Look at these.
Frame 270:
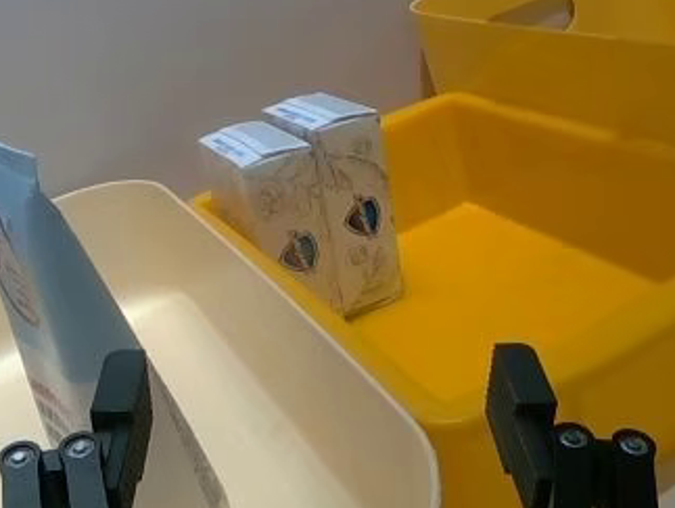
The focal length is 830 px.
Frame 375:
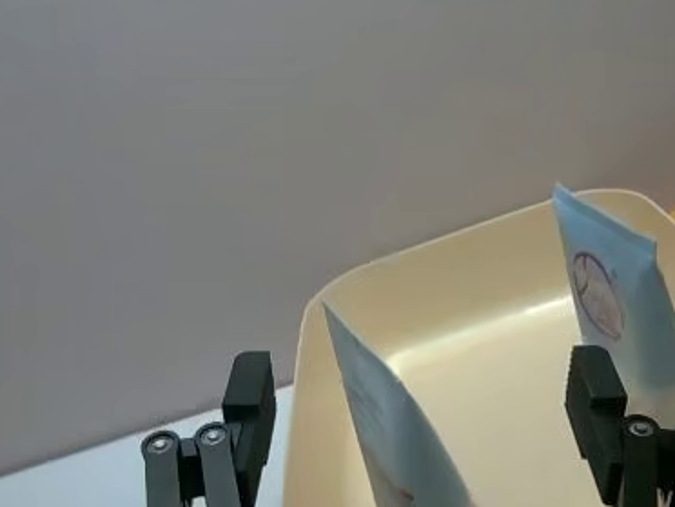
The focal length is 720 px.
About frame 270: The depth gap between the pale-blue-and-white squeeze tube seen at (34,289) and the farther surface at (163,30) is twenty-four centimetres.
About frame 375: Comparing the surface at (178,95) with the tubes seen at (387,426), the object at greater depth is the surface at (178,95).
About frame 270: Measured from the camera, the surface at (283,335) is thirty-one centimetres away.
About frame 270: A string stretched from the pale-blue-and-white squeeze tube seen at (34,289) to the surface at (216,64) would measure twenty-nine centimetres.
